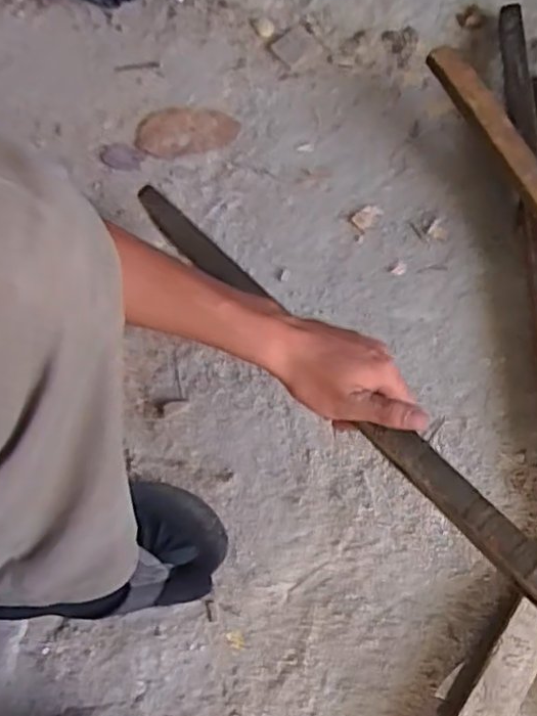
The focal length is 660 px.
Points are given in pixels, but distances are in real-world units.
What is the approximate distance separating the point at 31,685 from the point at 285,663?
0.779 feet

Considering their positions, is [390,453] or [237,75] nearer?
[390,453]

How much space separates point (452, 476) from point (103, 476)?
22.5 centimetres

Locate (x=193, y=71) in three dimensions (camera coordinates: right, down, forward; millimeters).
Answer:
(-75, -324, 895)

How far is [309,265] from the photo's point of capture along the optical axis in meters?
0.764

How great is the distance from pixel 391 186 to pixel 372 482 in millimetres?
351

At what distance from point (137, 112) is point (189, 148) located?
0.085 meters

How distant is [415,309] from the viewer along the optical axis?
719 millimetres

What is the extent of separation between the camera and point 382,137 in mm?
834

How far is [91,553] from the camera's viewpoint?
0.488 meters

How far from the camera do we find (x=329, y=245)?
775 millimetres

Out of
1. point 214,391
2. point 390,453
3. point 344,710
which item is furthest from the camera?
point 214,391

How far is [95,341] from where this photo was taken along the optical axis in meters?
0.318

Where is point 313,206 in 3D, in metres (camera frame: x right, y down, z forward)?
(0.059, -0.163, 0.801)

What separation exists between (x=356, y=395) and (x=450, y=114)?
50.1cm

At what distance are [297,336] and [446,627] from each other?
1.056ft

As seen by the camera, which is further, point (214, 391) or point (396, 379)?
point (214, 391)

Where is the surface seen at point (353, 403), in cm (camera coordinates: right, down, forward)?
(6.4, 3.5, 47.6)

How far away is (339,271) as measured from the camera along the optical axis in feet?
2.481

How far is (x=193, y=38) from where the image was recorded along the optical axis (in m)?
0.917

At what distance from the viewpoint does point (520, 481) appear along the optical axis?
0.625 metres

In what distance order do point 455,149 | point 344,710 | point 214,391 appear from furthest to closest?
point 455,149 > point 214,391 > point 344,710
